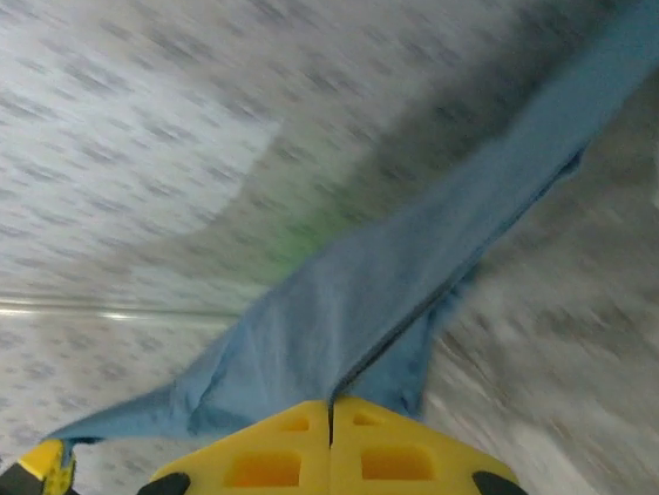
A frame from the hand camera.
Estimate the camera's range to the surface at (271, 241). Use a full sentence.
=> The distance between the camera and the surface at (271, 241) comes out to 71.0 cm.
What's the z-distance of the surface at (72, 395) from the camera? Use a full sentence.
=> The surface at (72, 395) lies at roughly 86.3 cm from the camera.
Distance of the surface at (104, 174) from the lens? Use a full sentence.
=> Measured from the camera, the surface at (104, 174) is 52.1 cm away.
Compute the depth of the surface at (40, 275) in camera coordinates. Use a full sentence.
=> Measured from the camera, the surface at (40, 275) is 78.4 cm away.
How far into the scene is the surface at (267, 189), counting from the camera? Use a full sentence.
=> The surface at (267, 189) lies at roughly 57.1 cm from the camera.
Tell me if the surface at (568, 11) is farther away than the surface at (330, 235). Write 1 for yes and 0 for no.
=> 0
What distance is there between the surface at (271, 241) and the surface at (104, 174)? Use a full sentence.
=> Measured point to point, the surface at (271, 241) and the surface at (104, 174) are 26.3 cm apart.
